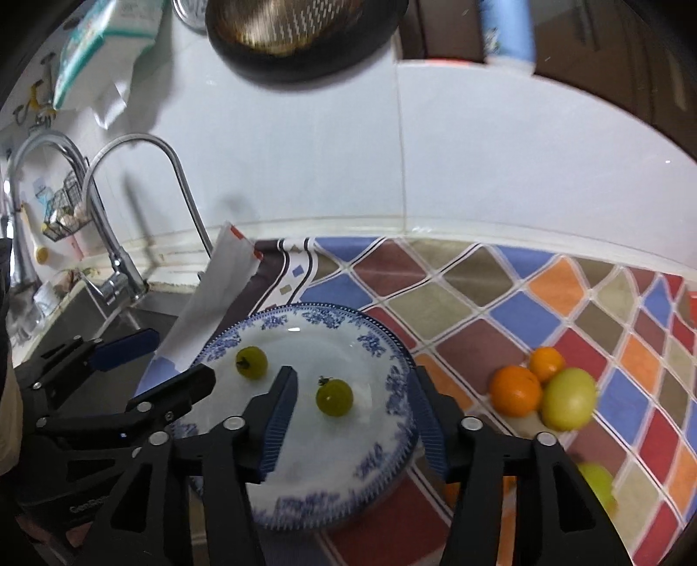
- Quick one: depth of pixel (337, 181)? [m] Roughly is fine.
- About 0.30 m from the camera.
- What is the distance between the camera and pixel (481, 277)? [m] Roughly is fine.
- 0.29 m, roughly.
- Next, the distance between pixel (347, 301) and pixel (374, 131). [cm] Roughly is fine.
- Roughly 19 cm in a straight line.
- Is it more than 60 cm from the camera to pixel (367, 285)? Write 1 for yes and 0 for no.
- 0
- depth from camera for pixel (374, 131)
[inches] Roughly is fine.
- Estimated at 10 in.
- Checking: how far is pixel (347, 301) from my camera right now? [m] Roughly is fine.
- About 0.30 m from the camera.
